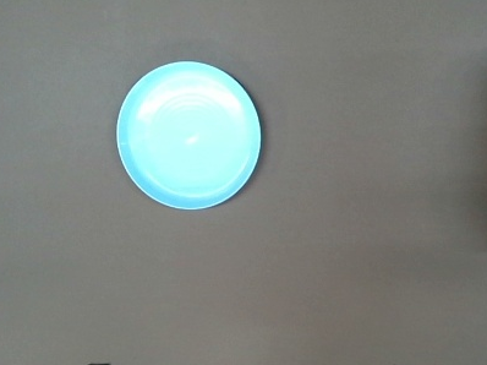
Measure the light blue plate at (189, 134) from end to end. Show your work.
Physical size ≈ 18.6 cm
Endpoints: (189, 61), (189, 208)
Size in pixels = 208 - 61 = 147 px
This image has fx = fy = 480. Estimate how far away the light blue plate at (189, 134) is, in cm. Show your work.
Distance from the camera = focal length × physical size / size in pixels = 480 × 18.6 / 147 = 60.7 cm
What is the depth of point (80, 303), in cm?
66.7
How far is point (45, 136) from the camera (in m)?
0.629
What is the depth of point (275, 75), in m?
0.600
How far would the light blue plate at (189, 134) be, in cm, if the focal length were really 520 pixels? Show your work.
Distance from the camera = focal length × physical size / size in pixels = 520 × 18.6 / 147 = 65.8 cm
